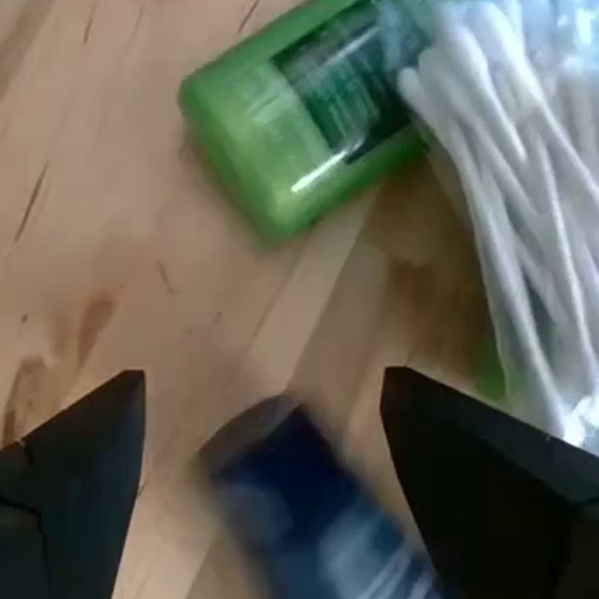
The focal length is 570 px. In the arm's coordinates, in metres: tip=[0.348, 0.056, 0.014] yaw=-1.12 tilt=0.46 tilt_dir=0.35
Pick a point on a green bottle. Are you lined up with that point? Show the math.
Green bottle: pixel (300, 119)
Spot straight below the gripper: (260, 379)
Error right in the picture: about 0.005 m
Error up in the picture: about 0.051 m
Picture right, in the arm's axes = (cos(yaw), sin(yaw)) = (cos(-1.12), sin(-1.12)) = (0.436, -0.900)
Picture up, in the arm's axes = (-sin(yaw), cos(yaw)) = (0.900, 0.436)
Move = error right * picture right + error up * picture up = 0.005 * (0.436, -0.900) + 0.051 * (0.900, 0.436) = (0.048, 0.018) m
Target = tip + move = (0.348, 0.056) + (0.048, 0.018) = (0.396, 0.074) m
Distance to move = sqrt(0.048^2 + 0.018^2) = 0.051 m
Lined up (within 0.02 m)? 0.051 >= 0.02, so no
